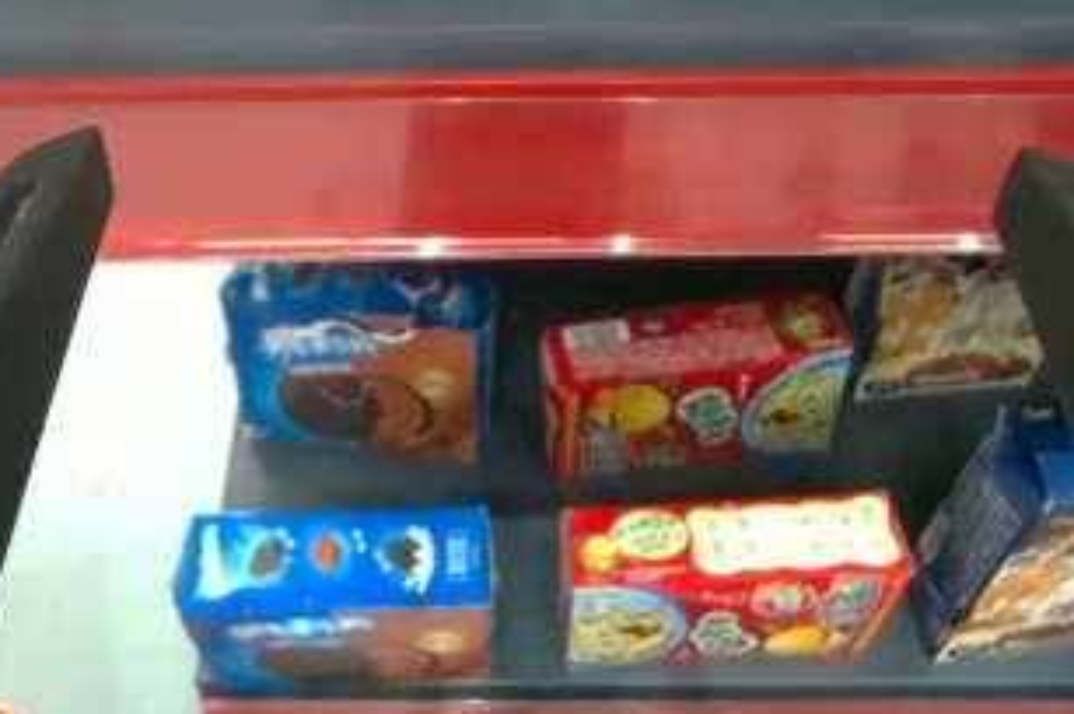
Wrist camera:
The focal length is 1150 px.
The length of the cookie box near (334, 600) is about 5 inches.
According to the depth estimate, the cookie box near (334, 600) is 18 inches from the camera.
